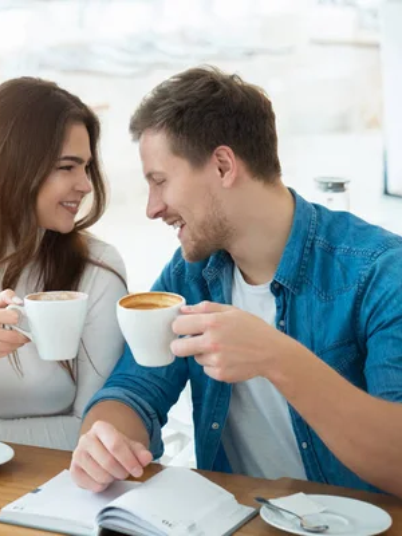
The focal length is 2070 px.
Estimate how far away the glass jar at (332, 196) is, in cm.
387.6
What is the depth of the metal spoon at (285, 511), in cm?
244.4
